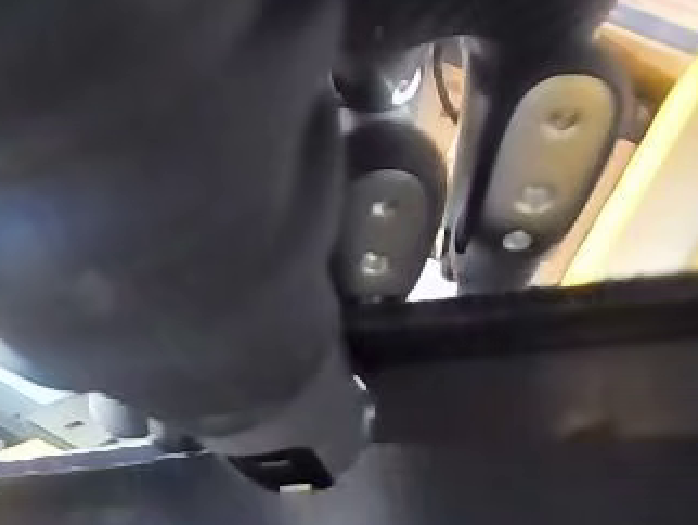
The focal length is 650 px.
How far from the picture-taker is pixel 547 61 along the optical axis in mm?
71

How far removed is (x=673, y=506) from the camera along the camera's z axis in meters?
0.090

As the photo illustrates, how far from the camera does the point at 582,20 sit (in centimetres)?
6.7

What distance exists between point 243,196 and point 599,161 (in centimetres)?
5.3

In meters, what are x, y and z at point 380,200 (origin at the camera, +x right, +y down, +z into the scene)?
(0.003, -0.007, 0.081)

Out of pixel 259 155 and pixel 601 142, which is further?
pixel 601 142

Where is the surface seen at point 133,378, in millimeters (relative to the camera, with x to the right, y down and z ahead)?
(-19, 10, 56)

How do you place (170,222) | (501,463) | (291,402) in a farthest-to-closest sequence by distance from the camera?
(501,463), (291,402), (170,222)

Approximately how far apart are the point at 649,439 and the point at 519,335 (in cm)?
2.3

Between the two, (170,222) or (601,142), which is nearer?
(170,222)

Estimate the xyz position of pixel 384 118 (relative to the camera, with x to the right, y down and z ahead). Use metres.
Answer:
(0.004, -0.016, 0.081)

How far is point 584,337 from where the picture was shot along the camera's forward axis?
0.092 m

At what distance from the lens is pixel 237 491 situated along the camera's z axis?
4.11 inches

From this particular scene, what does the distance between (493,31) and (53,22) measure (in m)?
0.041

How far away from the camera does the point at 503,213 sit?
89mm

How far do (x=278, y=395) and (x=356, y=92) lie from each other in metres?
0.034

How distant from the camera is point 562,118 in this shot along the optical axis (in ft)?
0.250

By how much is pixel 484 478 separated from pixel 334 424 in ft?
0.100

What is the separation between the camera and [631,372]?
0.300ft

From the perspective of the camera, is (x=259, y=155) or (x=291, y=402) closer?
(x=259, y=155)

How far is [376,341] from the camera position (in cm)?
9.5

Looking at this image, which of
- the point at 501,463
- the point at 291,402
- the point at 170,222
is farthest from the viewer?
the point at 501,463

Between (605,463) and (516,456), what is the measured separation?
0.012 m
